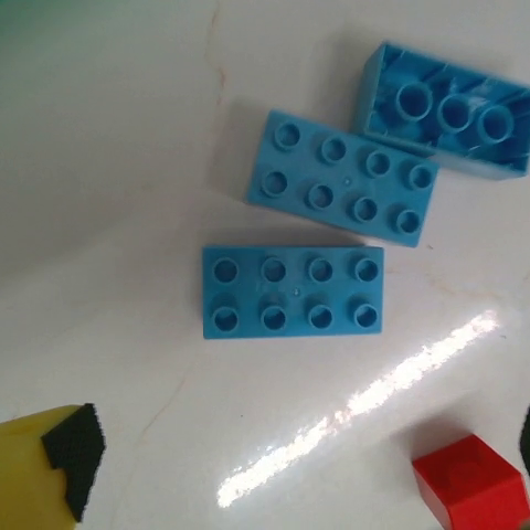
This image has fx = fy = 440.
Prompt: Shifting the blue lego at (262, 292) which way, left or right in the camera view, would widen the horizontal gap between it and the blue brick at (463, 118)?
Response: left

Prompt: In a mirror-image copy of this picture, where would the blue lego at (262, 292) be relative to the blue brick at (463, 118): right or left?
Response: right

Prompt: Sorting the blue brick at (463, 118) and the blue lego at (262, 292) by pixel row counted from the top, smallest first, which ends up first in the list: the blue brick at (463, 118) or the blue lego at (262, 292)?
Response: the blue brick

